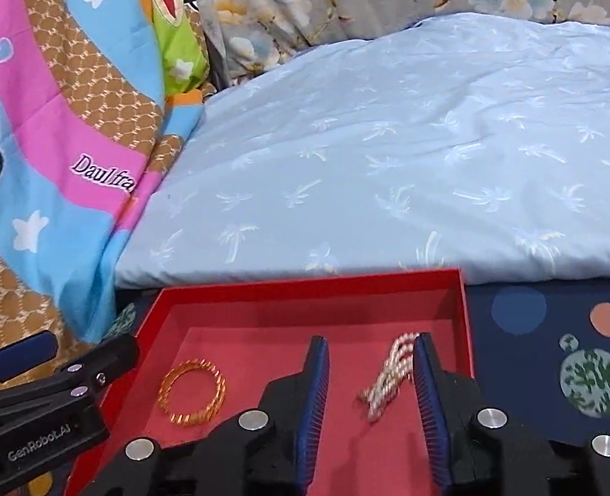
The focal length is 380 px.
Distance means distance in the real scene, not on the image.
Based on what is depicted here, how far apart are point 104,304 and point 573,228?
0.463 meters

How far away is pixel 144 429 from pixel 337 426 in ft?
0.513

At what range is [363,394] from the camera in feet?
0.749

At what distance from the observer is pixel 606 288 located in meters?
0.225

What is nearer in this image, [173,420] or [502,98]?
[173,420]

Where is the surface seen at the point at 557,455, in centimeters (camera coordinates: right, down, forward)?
(5.0, 4.3, 5.7)

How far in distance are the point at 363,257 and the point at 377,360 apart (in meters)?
0.080

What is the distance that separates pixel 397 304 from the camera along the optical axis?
0.847 ft

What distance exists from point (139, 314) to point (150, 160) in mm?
260

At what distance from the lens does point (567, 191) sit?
278mm

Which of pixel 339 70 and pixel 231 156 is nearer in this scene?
pixel 231 156

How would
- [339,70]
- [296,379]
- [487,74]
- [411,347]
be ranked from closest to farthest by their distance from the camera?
[296,379], [411,347], [487,74], [339,70]

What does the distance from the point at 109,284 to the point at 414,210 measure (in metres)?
0.332

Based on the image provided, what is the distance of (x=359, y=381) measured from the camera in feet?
0.794

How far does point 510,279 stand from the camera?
254mm

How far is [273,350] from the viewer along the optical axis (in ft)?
0.936

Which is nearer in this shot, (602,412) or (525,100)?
(602,412)

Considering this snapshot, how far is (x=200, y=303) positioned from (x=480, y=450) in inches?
10.69

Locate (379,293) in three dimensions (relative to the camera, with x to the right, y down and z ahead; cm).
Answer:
(5.0, 3.1, 25.6)

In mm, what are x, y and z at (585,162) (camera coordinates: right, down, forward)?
(281, -91, 304)

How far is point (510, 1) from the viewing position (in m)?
0.700

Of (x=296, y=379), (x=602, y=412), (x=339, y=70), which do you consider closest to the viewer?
(x=296, y=379)

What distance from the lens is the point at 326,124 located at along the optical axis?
52.5 centimetres
